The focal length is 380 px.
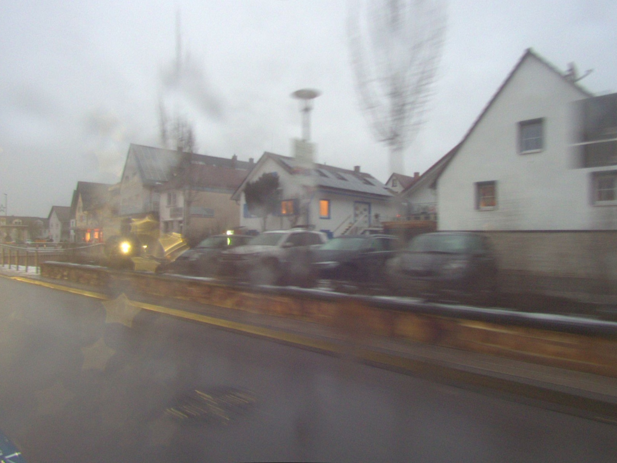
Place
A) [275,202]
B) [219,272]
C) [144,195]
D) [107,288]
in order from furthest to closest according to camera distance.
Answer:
[144,195], [275,202], [107,288], [219,272]

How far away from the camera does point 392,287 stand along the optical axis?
6.48 metres

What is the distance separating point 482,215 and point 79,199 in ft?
259

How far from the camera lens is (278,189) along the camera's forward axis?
2915 cm

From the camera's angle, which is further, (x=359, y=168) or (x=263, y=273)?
(x=359, y=168)

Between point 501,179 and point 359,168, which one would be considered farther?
point 359,168

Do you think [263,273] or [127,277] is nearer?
[263,273]

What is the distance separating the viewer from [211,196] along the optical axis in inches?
1533

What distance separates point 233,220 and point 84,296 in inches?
1239

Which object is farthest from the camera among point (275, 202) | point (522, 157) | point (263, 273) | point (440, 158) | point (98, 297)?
point (440, 158)

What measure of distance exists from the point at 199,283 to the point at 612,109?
711cm

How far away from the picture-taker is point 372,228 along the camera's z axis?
108ft

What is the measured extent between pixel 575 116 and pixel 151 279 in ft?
27.7

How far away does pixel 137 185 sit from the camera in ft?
145

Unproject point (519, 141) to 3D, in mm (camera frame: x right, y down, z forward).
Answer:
(9293, -3900, 17580)

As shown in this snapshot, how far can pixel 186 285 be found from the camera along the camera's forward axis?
7.95 metres

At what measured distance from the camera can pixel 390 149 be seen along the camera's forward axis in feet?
20.1

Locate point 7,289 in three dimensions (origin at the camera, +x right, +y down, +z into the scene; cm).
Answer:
(-891, 169, 1091)

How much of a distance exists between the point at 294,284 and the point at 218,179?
120 ft

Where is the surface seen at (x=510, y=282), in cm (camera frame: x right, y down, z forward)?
(241, 59, 474)

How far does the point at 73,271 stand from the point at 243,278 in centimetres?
772

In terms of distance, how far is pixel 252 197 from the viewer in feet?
90.2

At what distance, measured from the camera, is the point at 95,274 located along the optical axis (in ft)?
34.7
